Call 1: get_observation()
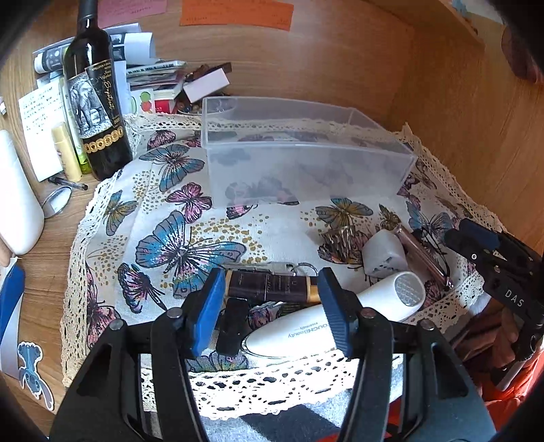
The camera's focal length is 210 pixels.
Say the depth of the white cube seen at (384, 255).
It's 0.155 metres away.
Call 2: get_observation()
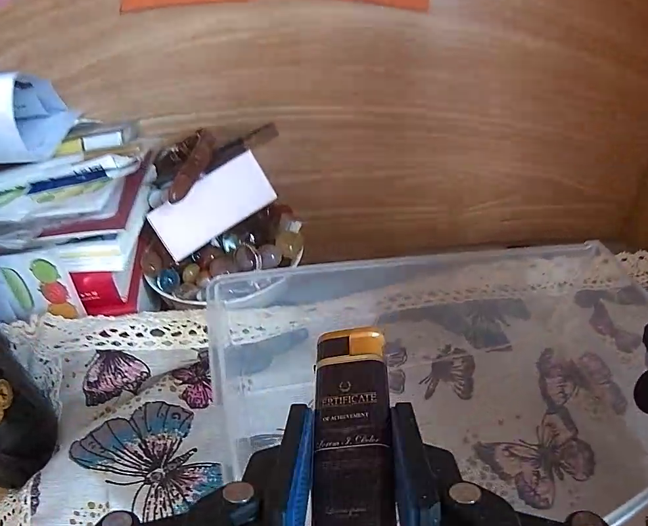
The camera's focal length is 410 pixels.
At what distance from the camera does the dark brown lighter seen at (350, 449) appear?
Maybe 0.096 metres.
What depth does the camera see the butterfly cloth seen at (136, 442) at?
Approximately 0.178 metres.
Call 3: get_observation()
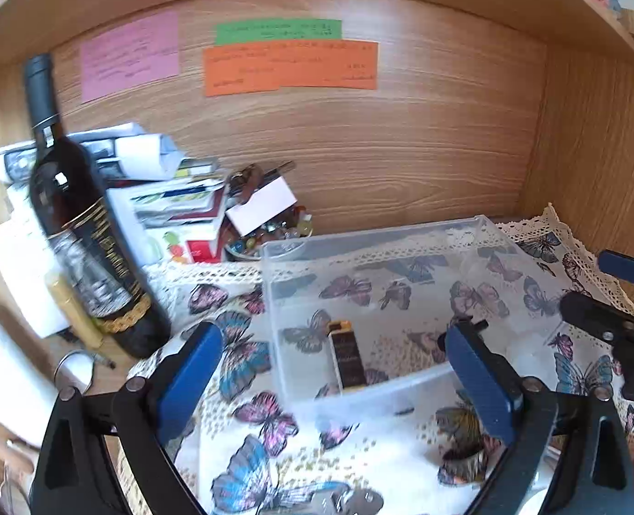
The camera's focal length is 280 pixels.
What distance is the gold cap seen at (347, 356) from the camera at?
It's 0.229 metres away.
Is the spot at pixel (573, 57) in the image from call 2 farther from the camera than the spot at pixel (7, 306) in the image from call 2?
yep
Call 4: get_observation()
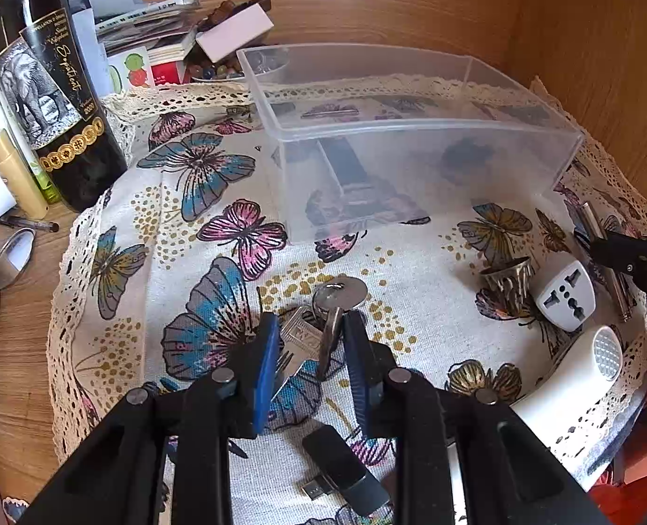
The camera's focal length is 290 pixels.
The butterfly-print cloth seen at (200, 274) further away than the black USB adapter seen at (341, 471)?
yep
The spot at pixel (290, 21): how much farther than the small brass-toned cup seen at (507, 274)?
Around 0.127 metres deeper.
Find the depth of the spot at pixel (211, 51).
Depth: 0.205 metres.
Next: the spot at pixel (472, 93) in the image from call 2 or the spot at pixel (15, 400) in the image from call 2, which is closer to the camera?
The spot at pixel (15, 400) in the image from call 2 is closer.
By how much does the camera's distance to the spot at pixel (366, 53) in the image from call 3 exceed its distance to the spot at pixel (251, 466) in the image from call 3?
Around 0.106 metres deeper.
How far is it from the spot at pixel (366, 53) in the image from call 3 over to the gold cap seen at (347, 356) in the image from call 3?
approx 0.332 metres
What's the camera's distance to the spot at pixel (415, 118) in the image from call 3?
It's about 0.330 metres away.
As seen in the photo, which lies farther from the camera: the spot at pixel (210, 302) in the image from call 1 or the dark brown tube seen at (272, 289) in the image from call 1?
The dark brown tube seen at (272, 289) in the image from call 1 is farther.
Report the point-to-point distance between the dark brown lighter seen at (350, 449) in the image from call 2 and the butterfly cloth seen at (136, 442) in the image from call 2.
Somewhere around 0.140 metres.
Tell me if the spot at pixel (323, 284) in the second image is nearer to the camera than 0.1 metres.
nope
